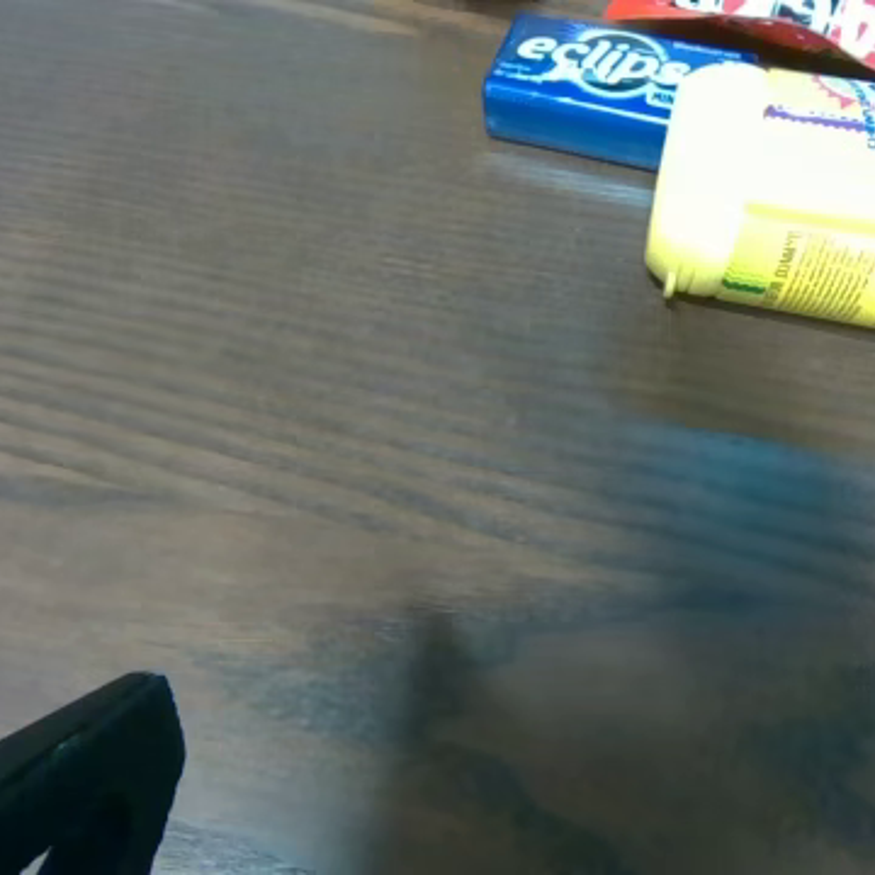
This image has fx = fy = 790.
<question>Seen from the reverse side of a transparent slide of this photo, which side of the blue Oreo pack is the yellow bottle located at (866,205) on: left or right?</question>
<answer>Left.</answer>
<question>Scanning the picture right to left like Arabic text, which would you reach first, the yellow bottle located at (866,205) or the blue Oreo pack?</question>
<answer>The yellow bottle.</answer>
